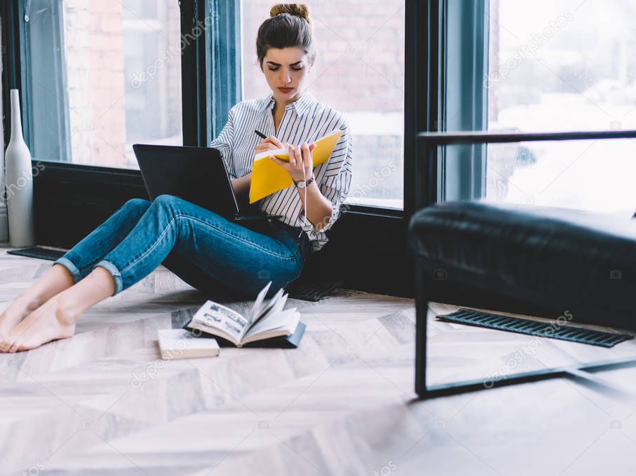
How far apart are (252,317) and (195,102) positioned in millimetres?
1411

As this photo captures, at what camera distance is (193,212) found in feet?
7.76

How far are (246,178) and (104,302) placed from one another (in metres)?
0.64

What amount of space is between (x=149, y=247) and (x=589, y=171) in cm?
133

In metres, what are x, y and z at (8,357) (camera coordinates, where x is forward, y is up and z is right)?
(2.08, -0.31, -0.81)

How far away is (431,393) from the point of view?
179 centimetres

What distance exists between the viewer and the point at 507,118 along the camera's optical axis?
2.57 m

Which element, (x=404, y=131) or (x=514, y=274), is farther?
(x=404, y=131)

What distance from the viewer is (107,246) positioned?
2.36m

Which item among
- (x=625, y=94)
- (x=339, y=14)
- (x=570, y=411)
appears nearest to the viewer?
(x=570, y=411)

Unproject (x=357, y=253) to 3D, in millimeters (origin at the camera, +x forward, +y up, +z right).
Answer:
(2923, -56, 146)

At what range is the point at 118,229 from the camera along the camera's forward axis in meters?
2.39

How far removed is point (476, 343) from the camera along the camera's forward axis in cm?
221

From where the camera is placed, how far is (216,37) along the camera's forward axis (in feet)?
10.8

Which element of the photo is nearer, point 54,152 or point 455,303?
point 455,303

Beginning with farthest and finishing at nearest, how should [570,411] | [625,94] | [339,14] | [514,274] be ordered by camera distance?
[339,14] > [625,94] > [570,411] > [514,274]

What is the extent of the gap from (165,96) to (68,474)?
2.35m

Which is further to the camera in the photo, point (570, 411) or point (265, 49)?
point (265, 49)

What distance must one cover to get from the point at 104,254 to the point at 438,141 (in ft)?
3.71

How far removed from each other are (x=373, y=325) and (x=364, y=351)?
281 mm

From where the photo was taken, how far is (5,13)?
3981 millimetres

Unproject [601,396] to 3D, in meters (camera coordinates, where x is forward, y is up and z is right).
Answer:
(1.77, -0.35, 0.63)

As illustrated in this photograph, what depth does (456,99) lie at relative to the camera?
8.67 feet
